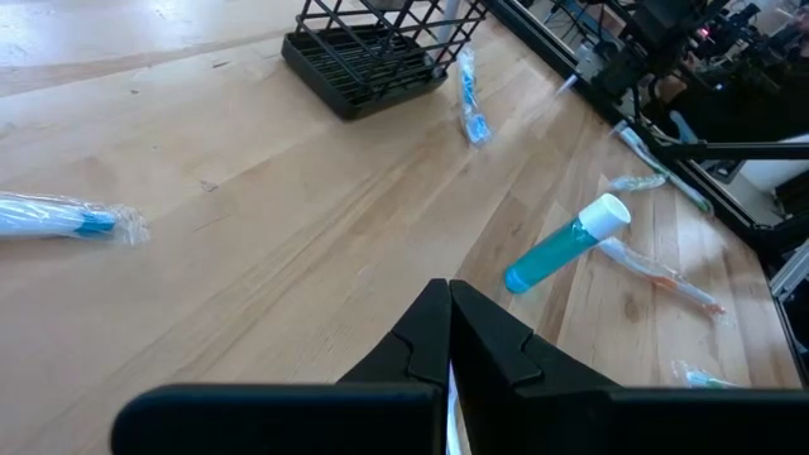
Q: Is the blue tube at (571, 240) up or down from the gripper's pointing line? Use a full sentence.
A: To aim directly at the blue tube at (571, 240), the end effector must shift, in its own frame, down.
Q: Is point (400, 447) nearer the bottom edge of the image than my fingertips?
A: Yes.
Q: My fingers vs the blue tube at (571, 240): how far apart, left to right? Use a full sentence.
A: Seen from the wrist camera, the blue tube at (571, 240) is offset from the fingertips by 9.0 centimetres to the right.
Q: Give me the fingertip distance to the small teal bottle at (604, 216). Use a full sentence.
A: The gap from the gripper tips to the small teal bottle is around 17.0 centimetres.
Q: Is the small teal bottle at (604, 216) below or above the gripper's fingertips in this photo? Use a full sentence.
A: In the photo, the small teal bottle at (604, 216) is above the gripper's fingertips.
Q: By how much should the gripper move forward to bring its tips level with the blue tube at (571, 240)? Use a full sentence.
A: Projected onto the approach axis, the distance from the fingertips to the blue tube at (571, 240) comes to 13.6 centimetres.
